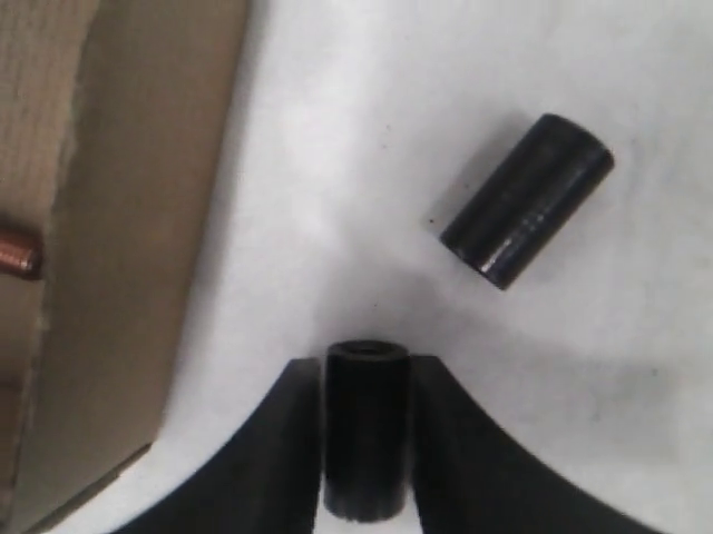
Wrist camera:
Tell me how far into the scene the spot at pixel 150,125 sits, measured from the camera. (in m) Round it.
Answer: 0.10 m
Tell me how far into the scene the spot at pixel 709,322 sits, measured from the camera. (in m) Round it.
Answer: 0.12 m
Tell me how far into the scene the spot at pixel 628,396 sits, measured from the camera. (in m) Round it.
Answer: 0.12 m
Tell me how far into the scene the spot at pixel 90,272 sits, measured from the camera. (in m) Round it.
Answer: 0.09 m
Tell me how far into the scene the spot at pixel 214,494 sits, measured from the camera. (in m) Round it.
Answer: 0.07 m
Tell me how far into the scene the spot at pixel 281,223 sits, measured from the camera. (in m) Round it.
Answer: 0.13 m
